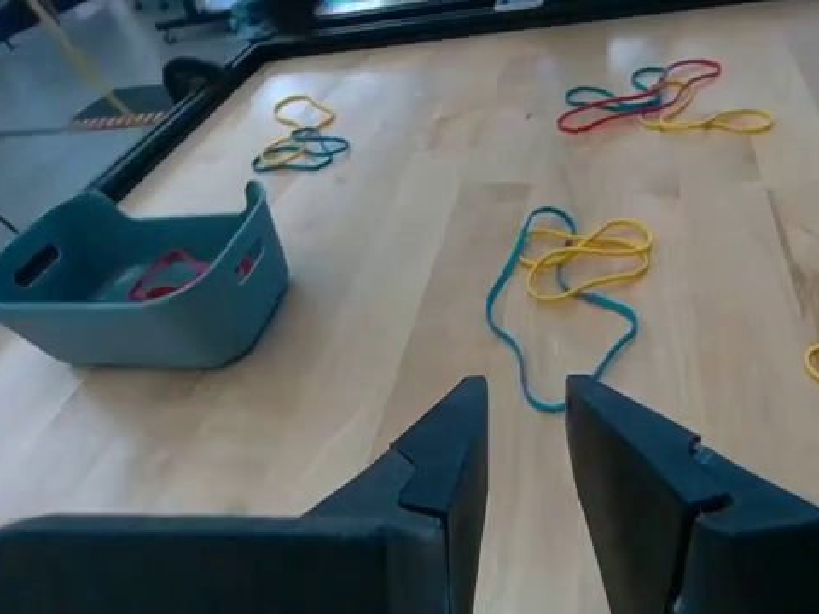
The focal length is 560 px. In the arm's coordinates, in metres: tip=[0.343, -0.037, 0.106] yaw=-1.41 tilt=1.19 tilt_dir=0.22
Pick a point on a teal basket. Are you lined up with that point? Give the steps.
Teal basket: at (53, 287)
Where the gripper would land, going straight down: below the image
Offset right in the image ≈ -0.282 m
Offset up in the image ≈ 0.191 m
Image right, in the arm's axes = (cos(yaw), sin(yaw)) = (cos(-1.41), sin(-1.41)) = (0.160, -0.987)
Image up, in the arm's axes = (-sin(yaw), cos(yaw)) = (0.987, 0.160)
Move = offset right · image right + offset up · image up = -0.282 · (0.160, -0.987) + 0.191 · (0.987, 0.160) = (0.143, 0.309) m
Goal = tip + move = (0.343, -0.037) + (0.143, 0.309) = (0.486, 0.272) m
Length of the move = √(0.143² + 0.309²) = 0.340 m
Lined up (within 0.02 m)? 0.340 ≥ 0.02, so no
